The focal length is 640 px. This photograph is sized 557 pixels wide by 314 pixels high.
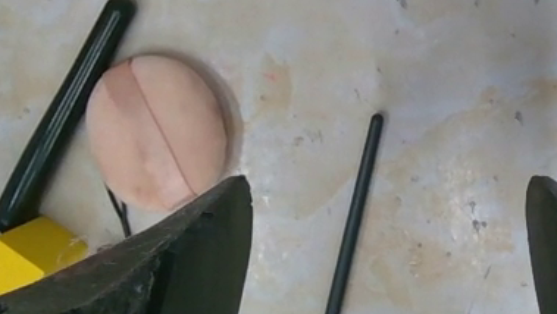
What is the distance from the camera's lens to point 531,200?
0.462 feet

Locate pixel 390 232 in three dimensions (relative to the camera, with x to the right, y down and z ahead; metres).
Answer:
(0.041, 0.028, 0.233)

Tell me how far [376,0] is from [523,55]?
53mm

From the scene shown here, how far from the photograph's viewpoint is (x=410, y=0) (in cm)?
20.8

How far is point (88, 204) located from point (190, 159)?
2.48 inches

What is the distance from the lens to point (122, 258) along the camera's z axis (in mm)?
102

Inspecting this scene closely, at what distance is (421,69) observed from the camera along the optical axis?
0.212 m

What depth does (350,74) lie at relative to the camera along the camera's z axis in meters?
0.223

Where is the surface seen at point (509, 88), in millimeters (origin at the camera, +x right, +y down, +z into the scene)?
(76, -22, 201)

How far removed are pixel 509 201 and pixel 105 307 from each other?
162 millimetres

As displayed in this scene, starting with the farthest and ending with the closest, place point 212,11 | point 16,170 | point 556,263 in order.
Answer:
point 16,170
point 212,11
point 556,263

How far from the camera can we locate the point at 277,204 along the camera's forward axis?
249 millimetres

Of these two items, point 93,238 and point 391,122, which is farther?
point 93,238

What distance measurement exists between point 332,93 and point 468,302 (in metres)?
0.091

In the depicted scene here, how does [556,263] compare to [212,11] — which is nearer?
[556,263]

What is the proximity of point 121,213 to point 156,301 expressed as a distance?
0.189m

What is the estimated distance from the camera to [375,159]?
0.227m

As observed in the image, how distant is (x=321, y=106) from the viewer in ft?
0.758

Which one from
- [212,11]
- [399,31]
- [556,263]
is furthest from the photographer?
[212,11]

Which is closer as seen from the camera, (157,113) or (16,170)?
(157,113)

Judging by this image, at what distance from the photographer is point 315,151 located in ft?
0.777

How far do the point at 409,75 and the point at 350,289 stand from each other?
86 mm

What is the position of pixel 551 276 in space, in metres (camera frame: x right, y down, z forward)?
(0.054, 0.024, 0.120)
